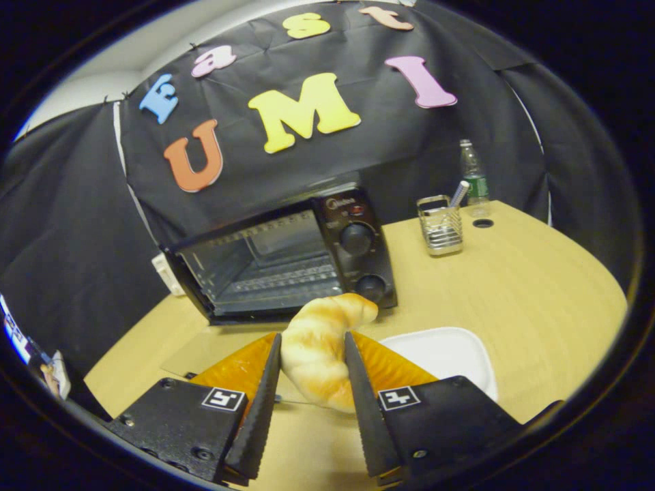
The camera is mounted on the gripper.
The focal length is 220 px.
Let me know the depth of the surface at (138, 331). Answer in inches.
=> It's roughly 17.6 in from the lens.
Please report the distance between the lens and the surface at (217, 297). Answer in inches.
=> The surface at (217, 297) sits about 13.1 in away.
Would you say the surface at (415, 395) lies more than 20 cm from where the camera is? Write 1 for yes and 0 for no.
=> 0
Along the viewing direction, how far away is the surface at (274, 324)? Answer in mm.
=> It's 311 mm away.
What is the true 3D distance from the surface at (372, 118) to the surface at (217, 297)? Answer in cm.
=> Close to 72.1 cm.
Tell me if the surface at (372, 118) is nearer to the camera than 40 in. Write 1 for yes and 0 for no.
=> 1
